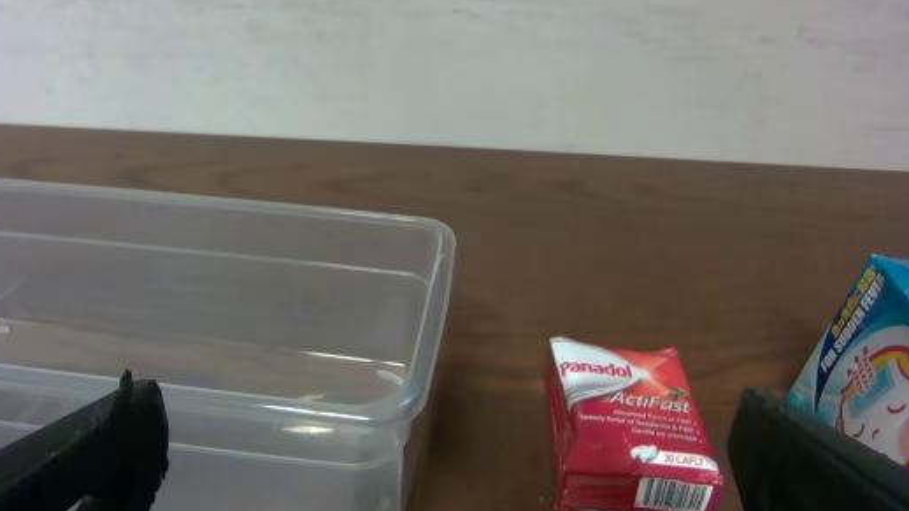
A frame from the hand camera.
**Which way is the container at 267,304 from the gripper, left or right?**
Left.

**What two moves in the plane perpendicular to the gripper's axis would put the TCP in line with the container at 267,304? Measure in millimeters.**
Left by 105 mm, then down by 108 mm.

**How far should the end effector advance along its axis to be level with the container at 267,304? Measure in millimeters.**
206 mm.

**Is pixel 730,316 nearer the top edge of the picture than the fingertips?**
Yes.

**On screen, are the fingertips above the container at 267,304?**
No.

